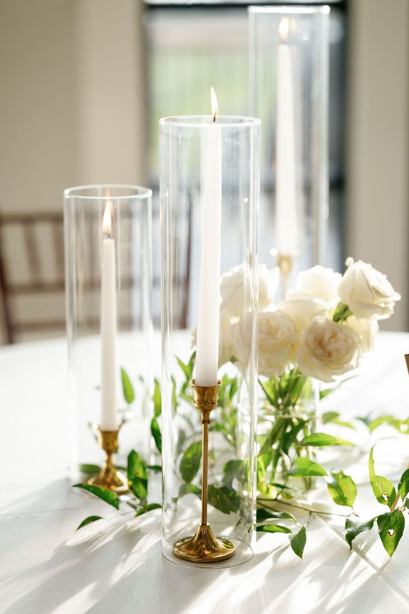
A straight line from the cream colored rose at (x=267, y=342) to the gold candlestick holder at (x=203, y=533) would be 20.0 centimeters long.
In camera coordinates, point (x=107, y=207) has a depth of 123.3 centimeters.
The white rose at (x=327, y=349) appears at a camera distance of 113.3 centimeters.
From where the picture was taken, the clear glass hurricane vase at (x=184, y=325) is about 107.2 centimeters away.
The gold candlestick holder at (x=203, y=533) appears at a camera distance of 105.6 centimeters.
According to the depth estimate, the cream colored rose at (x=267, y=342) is 113.7 centimeters from the camera.
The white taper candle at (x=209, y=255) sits 102.6 centimeters from the camera.
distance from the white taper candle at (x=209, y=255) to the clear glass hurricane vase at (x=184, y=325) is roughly 8.1 centimeters
